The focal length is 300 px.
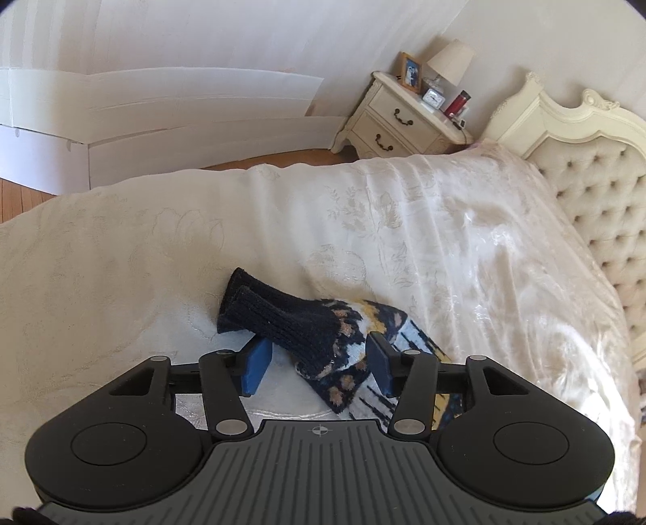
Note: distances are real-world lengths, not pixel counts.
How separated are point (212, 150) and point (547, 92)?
5.361 ft

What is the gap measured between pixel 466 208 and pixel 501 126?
3.814 feet

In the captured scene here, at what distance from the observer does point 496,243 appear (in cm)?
50.9

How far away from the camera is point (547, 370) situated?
405 mm

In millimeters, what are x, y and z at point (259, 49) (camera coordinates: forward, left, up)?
(776, 197, 723)

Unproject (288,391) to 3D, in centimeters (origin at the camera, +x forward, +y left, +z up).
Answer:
(17.3, 1.9, -7.5)

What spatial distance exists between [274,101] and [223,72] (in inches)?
11.89

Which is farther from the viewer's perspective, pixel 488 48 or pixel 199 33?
pixel 488 48

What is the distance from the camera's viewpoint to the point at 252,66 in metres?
0.824

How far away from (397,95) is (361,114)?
23.6cm

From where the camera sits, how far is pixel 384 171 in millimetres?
363

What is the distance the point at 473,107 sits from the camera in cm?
129.3

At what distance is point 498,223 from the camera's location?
0.578 m

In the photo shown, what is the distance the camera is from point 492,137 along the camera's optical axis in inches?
49.83

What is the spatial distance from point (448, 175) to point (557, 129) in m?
1.164

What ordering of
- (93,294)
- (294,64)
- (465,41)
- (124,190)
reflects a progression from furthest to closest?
(465,41)
(294,64)
(124,190)
(93,294)

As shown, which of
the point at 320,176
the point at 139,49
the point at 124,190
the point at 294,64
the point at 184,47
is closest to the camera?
the point at 124,190

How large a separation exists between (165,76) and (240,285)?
2.762ft

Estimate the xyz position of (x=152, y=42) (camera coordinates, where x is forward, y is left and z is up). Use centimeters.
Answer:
(52.0, 43.7, 59.4)

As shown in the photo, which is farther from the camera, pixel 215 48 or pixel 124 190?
pixel 215 48

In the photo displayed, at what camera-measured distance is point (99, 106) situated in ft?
1.850

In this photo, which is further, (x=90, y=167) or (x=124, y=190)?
(x=90, y=167)

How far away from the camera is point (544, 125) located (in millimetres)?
1062
